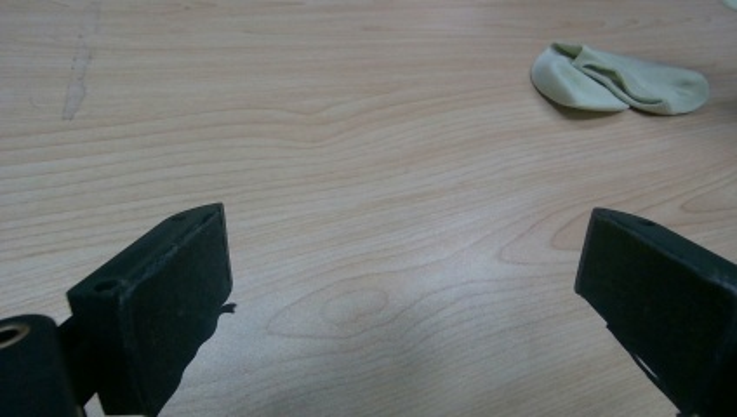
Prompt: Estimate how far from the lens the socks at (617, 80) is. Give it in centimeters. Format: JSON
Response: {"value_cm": 26.6}

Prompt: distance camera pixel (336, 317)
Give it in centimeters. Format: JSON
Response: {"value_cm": 13.6}

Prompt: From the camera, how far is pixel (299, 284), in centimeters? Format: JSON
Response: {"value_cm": 14.3}

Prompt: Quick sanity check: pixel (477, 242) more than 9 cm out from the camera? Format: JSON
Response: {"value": true}

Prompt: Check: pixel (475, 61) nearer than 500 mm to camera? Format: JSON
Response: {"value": true}

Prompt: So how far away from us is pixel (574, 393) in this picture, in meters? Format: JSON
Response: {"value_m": 0.127}

